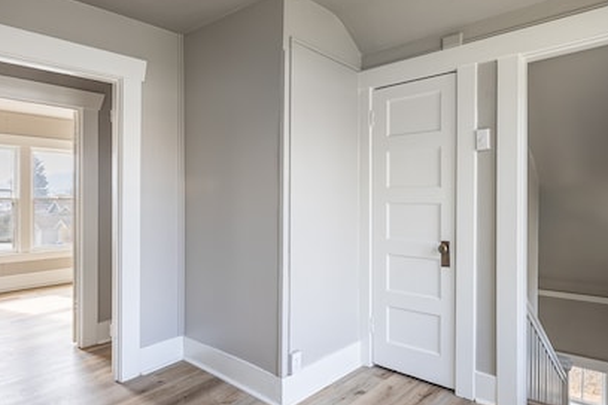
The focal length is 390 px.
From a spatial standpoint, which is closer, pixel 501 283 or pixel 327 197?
pixel 501 283

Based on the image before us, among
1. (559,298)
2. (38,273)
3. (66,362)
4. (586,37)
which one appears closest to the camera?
(586,37)

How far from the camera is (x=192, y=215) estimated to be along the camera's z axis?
9.85 feet

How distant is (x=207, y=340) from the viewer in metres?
2.86

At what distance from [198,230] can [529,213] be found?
3069 millimetres

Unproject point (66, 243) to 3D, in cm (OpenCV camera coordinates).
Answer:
(-348, 61, 624)

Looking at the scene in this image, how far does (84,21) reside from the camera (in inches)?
102

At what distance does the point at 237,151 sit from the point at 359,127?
88 centimetres

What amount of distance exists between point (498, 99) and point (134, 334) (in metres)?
2.79

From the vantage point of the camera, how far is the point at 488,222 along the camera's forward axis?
221 centimetres

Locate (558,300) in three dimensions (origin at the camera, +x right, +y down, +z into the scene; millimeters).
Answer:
(3179, 1217, 4567)

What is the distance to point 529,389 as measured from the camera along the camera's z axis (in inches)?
90.2

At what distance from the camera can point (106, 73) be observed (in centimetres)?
266

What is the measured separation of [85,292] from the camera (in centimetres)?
339

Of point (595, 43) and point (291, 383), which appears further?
point (291, 383)

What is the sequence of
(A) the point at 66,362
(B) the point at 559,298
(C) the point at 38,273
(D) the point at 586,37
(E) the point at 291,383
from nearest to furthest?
(D) the point at 586,37 < (E) the point at 291,383 < (A) the point at 66,362 < (B) the point at 559,298 < (C) the point at 38,273

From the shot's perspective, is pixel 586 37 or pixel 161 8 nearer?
pixel 586 37

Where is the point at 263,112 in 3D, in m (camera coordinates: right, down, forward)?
(-0.23, -0.55, 2.44)

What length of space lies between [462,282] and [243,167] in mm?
1551

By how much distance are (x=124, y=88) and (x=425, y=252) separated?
227 centimetres

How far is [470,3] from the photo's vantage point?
2177 mm

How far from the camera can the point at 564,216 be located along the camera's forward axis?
389 centimetres

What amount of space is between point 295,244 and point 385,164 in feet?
2.84
